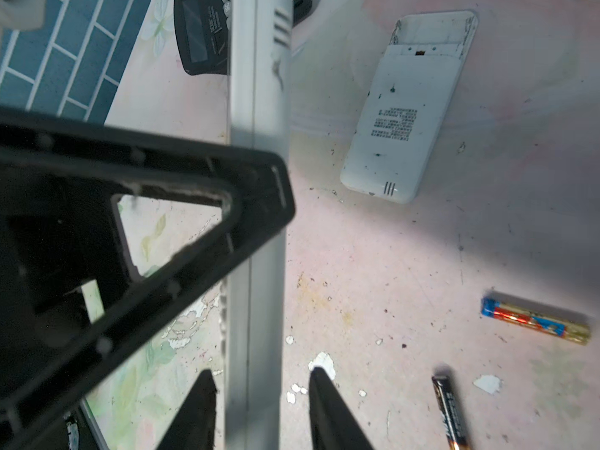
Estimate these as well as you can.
Q1. Using a depth slice that isolates whichever of the orange-gold battery located at <452, 418> and the calculator located at <201, 8> is nearer, would the slice contain the calculator located at <201, 8>?
A1. no

Q2. In image pixels, stepping by dx = x of the calculator located at <201, 8> minus x of the orange-gold battery located at <452, 418> moves you which way, right or left?
A2. left

Q3. If x were measured leftward from the right edge, which of the calculator located at <201, 8> and the image centre would have the higher x, the centre or the object?
A3. the object

Q4. Which edge of the photo, right or left, is the orange-gold battery located at <452, 418> farther from?
A4. left

Q5. For a loop over y counting up from 0 in top-left-origin pixel coordinates, which is reached first, the calculator located at <201, 8> or the orange-gold battery located at <452, 418>?
A5. the calculator

Q6. With y measured downward from the top of the image, whose center has the lower y number, the calculator located at <201, 8> or the orange-gold battery located at <452, 418>?
A6. the calculator

